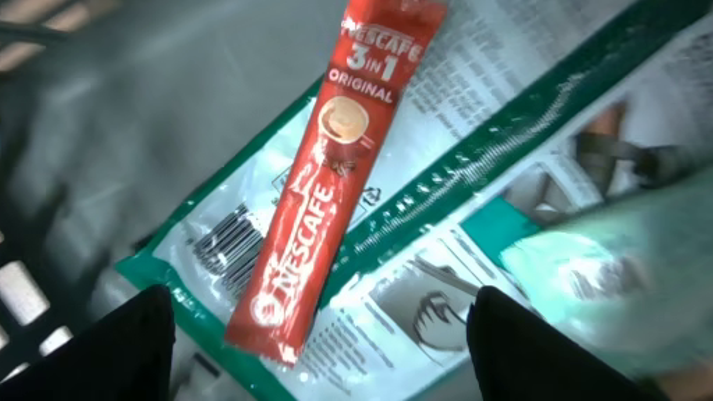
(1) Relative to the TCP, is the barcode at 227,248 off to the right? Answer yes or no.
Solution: No
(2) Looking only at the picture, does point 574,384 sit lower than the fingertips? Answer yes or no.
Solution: Yes
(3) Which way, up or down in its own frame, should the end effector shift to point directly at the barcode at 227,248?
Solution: Down
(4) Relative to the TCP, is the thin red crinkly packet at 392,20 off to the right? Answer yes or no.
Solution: Yes
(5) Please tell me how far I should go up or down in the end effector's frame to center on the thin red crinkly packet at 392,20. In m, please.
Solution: 0.044 m up
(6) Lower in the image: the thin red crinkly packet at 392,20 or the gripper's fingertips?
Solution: The gripper's fingertips
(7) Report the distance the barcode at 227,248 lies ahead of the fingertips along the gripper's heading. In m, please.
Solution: 0.083 m
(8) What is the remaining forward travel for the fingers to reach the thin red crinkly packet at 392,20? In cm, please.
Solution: 9.2 cm
